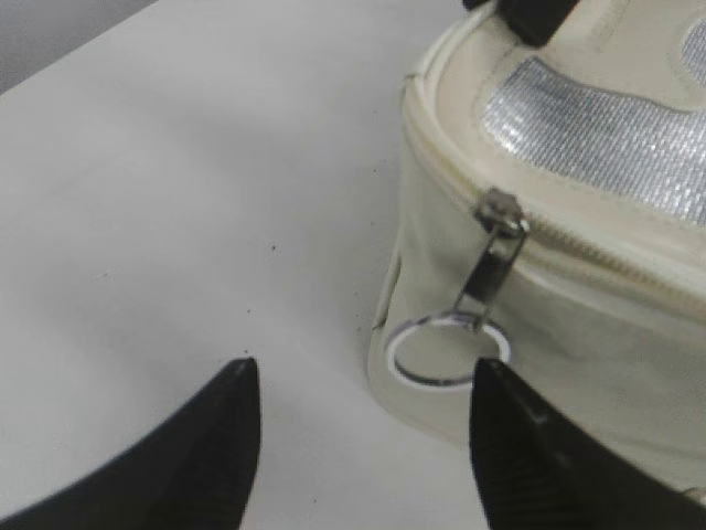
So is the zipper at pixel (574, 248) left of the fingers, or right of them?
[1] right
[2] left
1
